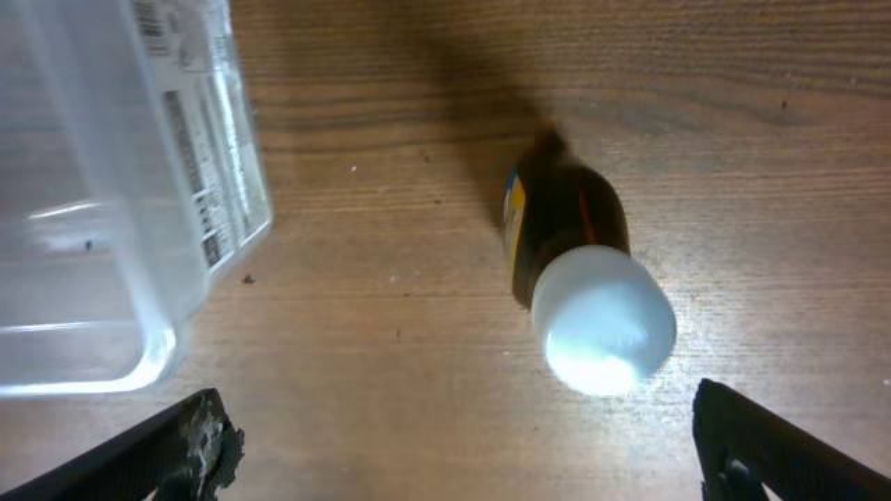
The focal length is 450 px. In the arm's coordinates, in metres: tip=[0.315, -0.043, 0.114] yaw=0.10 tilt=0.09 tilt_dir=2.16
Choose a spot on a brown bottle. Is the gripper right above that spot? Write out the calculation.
Brown bottle: at (571, 244)
Where the gripper would land: (453, 233)
Offset right in the picture ≈ 0.033 m
Offset up in the picture ≈ 0.026 m (measured parallel to the ground, though from here the point appears below the landing spot)
Picture right, in the arm's axes = (cos(yaw), sin(yaw)) = (cos(0.10), sin(0.10)) = (0.995, 0.100)
Picture up, in the arm's axes = (-sin(yaw), cos(yaw)) = (-0.100, 0.995)
Move = offset right × picture right + offset up × picture up = 0.033 × (0.995, 0.100) + 0.026 × (-0.100, 0.995) = (0.030, 0.029) m
New position = tip + move = (0.315, -0.043) + (0.030, 0.029) = (0.345, -0.014) m
Distance to move = √(0.030² + 0.029²) = 0.042 m
Lined up (within 0.02 m)? 0.042 ≥ 0.02, so no
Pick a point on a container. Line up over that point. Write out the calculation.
Container: at (139, 181)
Where the gripper would land: (453, 233)
Offset right in the picture ≈ -0.082 m
Offset up in the picture ≈ 0.040 m
Picture right, in the arm's axes = (cos(yaw), sin(yaw)) = (cos(0.10), sin(0.10)) = (0.995, 0.100)
Picture up, in the arm's axes = (-sin(yaw), cos(yaw)) = (-0.100, 0.995)
Move = offset right × picture right + offset up × picture up = -0.082 × (0.995, 0.100) + 0.040 × (-0.100, 0.995) = (-0.086, 0.032) m
New position = tip + move = (0.315, -0.043) + (-0.086, 0.032) = (0.229, -0.011) m
Distance to move = √((-0.086)² + 0.032²) = 0.092 m
Lined up to begin with (within 0.02 m)? 0.092 ≥ 0.02, so no
